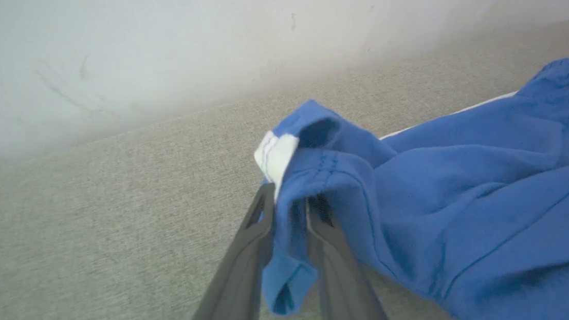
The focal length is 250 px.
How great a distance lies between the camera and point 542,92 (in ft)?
0.618

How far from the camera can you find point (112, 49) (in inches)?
9.97

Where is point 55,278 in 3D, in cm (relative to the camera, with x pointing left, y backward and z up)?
(12.6, -14.1, -6.5)

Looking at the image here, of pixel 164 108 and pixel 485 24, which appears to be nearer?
pixel 164 108

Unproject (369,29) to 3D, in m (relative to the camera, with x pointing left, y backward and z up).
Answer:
(-0.114, -0.329, 0.177)

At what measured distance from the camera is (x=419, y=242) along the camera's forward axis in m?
0.118

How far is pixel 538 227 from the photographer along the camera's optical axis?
115 millimetres

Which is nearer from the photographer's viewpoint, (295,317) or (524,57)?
(295,317)

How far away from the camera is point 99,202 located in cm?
17.1

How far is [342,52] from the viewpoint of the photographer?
0.350 metres

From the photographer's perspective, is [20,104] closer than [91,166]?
No

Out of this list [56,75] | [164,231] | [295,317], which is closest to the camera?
[295,317]

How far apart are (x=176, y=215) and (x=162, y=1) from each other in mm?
199

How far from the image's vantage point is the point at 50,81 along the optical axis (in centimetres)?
25.7

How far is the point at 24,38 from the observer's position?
0.219 metres

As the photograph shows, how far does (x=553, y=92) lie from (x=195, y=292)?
29.9cm

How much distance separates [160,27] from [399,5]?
286 mm

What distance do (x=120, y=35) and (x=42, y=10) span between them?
59 millimetres

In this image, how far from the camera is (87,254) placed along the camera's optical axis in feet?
0.488

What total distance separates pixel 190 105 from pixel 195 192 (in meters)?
0.206

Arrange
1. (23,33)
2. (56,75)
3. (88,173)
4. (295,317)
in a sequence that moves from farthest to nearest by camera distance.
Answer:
(56,75)
(23,33)
(88,173)
(295,317)

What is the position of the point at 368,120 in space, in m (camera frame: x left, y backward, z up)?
(-0.069, -0.207, 0.032)

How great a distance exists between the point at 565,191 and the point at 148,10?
335 millimetres
